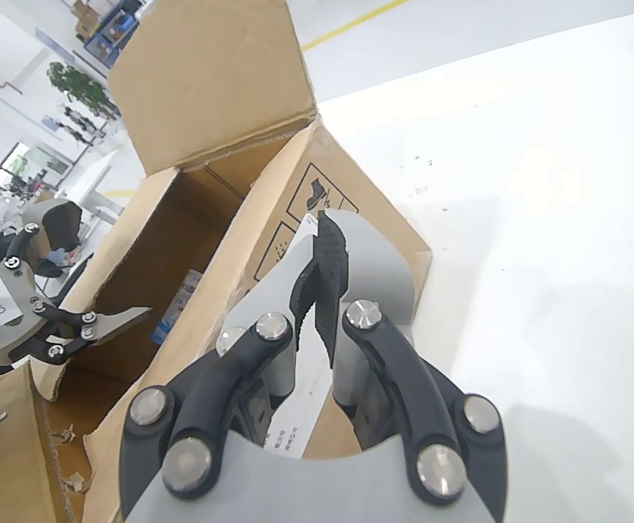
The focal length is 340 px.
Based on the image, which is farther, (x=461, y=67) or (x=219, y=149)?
(x=461, y=67)

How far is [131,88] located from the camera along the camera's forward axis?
337mm

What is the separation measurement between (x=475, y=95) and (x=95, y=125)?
6.957 meters

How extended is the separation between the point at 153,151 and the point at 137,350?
217mm

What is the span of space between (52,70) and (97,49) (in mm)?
862

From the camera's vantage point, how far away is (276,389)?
9.0cm

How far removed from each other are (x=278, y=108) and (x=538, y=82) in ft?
0.827

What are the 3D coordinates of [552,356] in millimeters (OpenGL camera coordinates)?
(138, -57, -194)

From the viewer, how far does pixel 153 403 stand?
6.9 centimetres

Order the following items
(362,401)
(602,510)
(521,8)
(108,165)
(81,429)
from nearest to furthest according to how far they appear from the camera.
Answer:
(362,401) → (602,510) → (81,429) → (521,8) → (108,165)

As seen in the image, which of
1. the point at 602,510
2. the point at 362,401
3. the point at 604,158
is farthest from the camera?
the point at 604,158

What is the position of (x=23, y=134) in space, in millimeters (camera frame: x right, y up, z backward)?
(-4872, 2071, -5255)

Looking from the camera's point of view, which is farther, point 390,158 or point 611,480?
point 390,158

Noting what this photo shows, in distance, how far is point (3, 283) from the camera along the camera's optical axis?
9.46 inches

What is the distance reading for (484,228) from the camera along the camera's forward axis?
0.848 ft

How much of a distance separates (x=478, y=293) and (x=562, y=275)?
0.177ft

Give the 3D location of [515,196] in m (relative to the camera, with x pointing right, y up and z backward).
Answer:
(0.154, 0.050, -0.253)

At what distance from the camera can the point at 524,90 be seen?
0.955 feet

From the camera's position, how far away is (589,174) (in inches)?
8.76

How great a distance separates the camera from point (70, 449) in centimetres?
23.6

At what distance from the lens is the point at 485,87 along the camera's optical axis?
326 mm

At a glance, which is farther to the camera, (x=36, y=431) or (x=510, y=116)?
(x=510, y=116)

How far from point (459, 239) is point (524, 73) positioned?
189 millimetres
